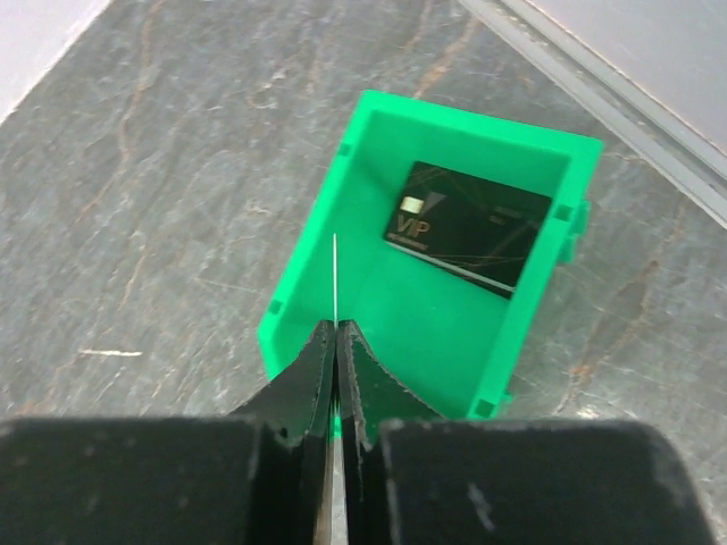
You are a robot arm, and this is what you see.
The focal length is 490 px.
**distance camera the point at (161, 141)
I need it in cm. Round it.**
41

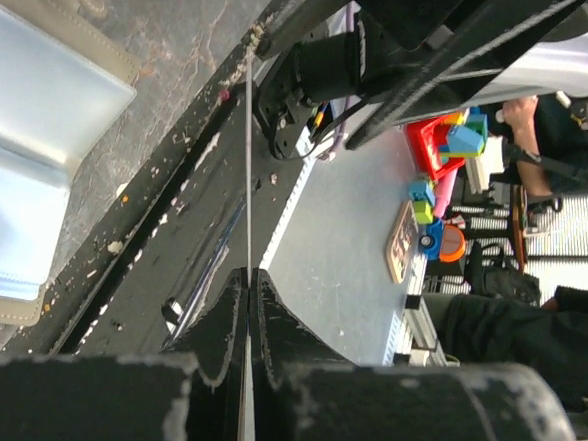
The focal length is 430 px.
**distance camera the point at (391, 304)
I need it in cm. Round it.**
70

